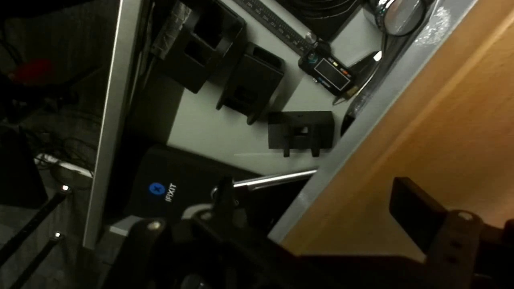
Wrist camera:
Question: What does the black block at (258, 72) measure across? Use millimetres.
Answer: 46mm

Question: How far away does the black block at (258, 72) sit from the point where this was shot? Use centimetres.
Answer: 29cm

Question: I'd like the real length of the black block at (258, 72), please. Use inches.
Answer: 3in

